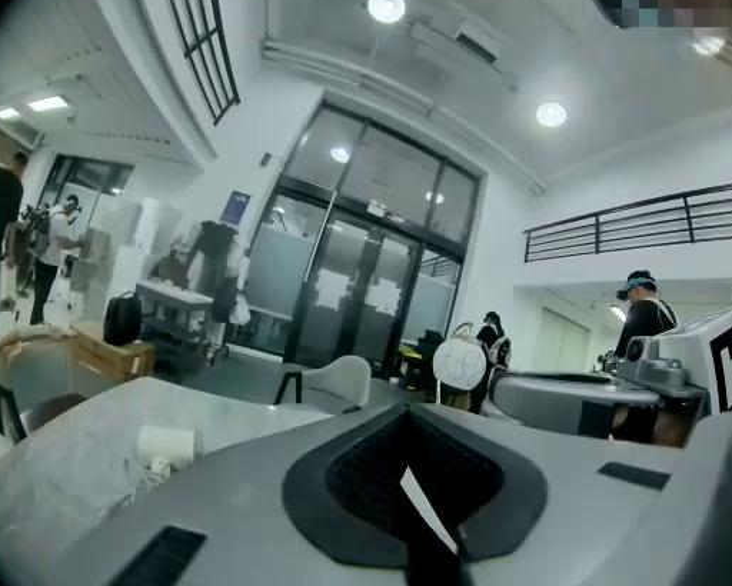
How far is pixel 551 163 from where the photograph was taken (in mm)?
2947

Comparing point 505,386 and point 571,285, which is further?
point 571,285

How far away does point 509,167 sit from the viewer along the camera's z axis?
347.6 centimetres

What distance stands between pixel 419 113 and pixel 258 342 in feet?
15.349

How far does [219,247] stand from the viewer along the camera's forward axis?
2.380 metres

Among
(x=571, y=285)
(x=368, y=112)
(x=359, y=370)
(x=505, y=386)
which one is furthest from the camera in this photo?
(x=368, y=112)

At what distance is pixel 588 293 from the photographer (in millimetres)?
2583

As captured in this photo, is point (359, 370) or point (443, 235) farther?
point (443, 235)

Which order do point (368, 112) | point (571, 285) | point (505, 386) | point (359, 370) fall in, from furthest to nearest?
point (368, 112) → point (571, 285) → point (359, 370) → point (505, 386)

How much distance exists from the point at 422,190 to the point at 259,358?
3.846 m

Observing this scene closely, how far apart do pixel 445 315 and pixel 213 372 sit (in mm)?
3496

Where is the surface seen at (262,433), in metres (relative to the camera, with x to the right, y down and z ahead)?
(-0.270, 0.345, 0.470)

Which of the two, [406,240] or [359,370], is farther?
[406,240]

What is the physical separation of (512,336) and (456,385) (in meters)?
4.195

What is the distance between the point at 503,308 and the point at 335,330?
3105mm

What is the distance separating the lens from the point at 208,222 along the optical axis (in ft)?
7.781

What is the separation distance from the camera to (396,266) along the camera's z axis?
3488 millimetres

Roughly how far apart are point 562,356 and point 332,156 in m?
6.696

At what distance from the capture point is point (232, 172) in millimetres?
2668

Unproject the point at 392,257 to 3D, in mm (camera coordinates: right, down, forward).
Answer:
(422, -574, 3480)

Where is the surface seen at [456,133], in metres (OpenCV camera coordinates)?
(1.591, -3.049, 3.316)

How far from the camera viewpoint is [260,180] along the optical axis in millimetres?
2770

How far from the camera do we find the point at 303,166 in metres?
3.217
